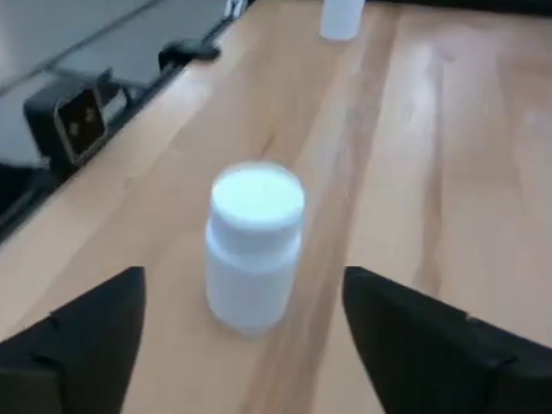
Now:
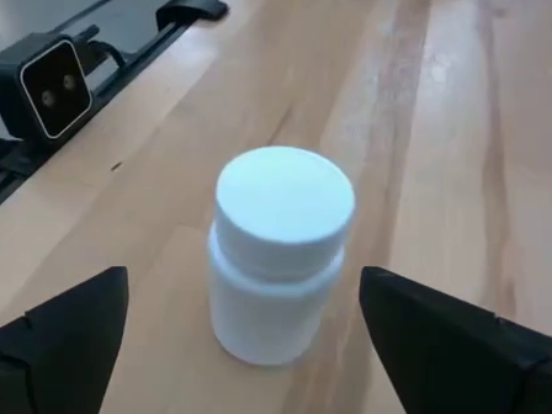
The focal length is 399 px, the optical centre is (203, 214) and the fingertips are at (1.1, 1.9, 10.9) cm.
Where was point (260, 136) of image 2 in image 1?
[248, 157]
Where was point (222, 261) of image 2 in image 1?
[216, 247]
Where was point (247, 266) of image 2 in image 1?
[233, 249]
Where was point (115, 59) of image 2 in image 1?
[124, 95]
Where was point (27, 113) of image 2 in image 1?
[60, 142]
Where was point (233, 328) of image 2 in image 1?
[225, 299]
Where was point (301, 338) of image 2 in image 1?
[275, 306]
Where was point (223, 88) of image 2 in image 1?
[216, 119]
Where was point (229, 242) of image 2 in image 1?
[221, 233]
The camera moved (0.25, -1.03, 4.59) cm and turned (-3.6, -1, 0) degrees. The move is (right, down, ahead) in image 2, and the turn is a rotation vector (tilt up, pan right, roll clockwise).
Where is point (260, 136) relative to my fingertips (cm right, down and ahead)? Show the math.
Match in image 1: (248, 157)
Lens distortion: small
Corrected for the turn = (248, 157) rotated by (3.6, 1, 0) degrees = (256, 131)
Parallax in y = 131 - 136 = -5 px, too small to triangulate
Estimated depth ≈ 22.9 cm
Right of the camera = (x - centre x) * depth / focal length = (260 - 203) * 22.9 / 399 = 3.3 cm
Down from the camera = (y - centre y) * depth / focal length = (136 - 214) * 22.9 / 399 = -4.5 cm
Offset = (right, down, depth) - fingertips = (3.3, -4.5, 22.9) - (1.1, 1.9, 10.9) = (2.2, -6.4, 12.0) cm
Between the fingers? no
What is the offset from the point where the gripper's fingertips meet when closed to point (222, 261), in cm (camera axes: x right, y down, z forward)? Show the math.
Match in image 1: (216, 247)
Lens distortion: small
Corrected for the turn = (216, 247) rotated by (3.6, 1, 0) degrees = (223, 222)
Parallax in y = 222 - 261 = -39 px
Pixels from centre = 222 - 214 = 8 px
Depth = (focal length * move down - pixels from centre * move ahead) / parallax = (399 * (-1.03) - 8 * 4.59) / (-39) = (-410.97 - 36.72) / (-39) = -447.69 / (-39) = 11.5 cm
Right of the camera = (x - centre x) * depth / focal length = (222 - 203) * 11.5 / 399 = 0.5 cm
Down from the camera = (y - centre y) * depth / focal length = (261 - 214) * 11.5 / 399 = 1.4 cm
Offset = (right, down, depth) - fingertips = (0.5, 1.4, 11.5) - (1.1, 1.9, 10.9) = (-0.6, -0.5, 0.6) cm
Between the fingers? maybe
